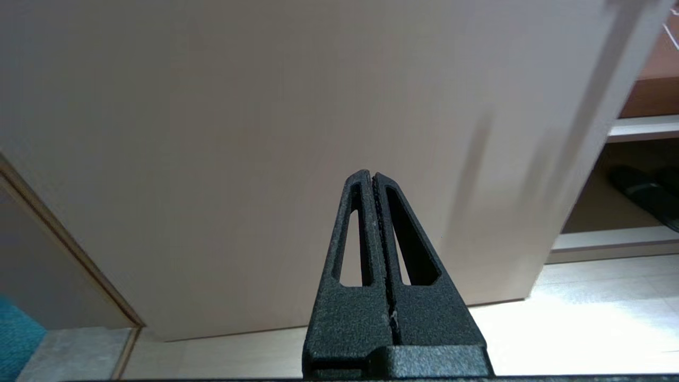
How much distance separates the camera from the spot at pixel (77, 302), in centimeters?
about 77.8 centimeters
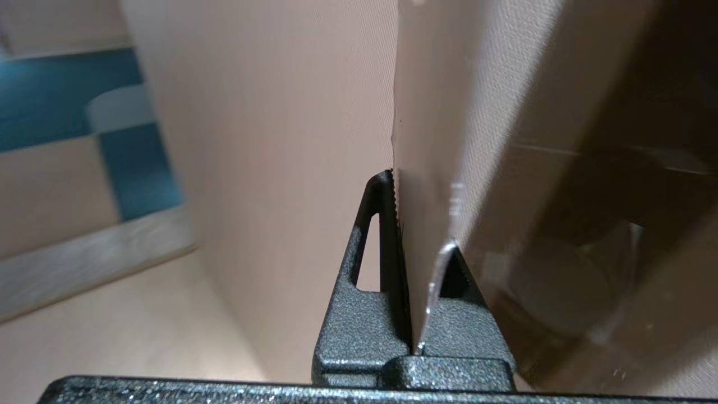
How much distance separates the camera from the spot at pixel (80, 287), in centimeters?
about 108.6 centimeters
